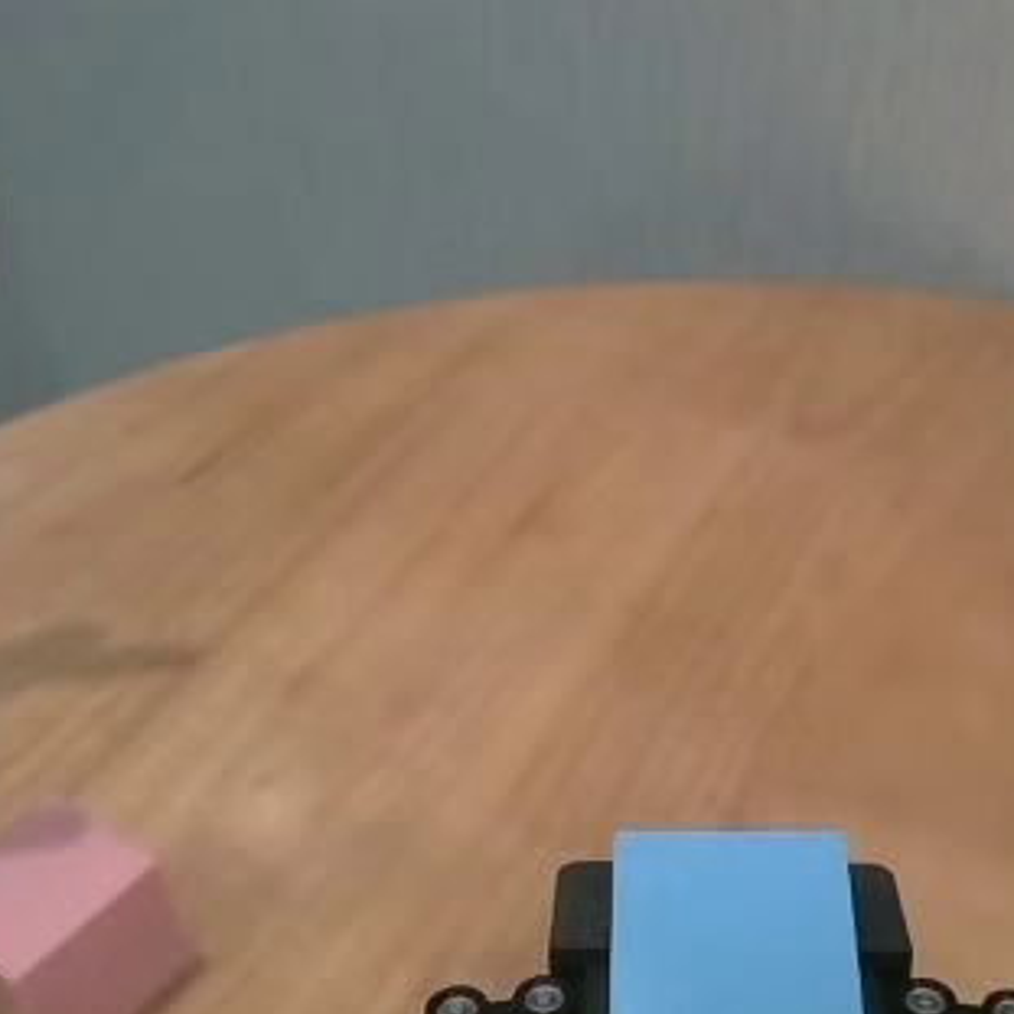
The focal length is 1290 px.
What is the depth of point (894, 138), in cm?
46.6
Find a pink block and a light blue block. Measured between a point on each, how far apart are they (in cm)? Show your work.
Pink block: pixel (57, 921), depth ≈ 21.7 cm
Light blue block: pixel (738, 992), depth ≈ 14.1 cm
Difference in the image plane ≈ 11.0 cm
Depth difference = 21.7 − 14.1 = 7.6 cm
Distance = √(difference in the image plane² + depth difference²) = √(11.0² + 7.6²) = 13.4 cm
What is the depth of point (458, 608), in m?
0.329
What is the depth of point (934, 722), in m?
0.293
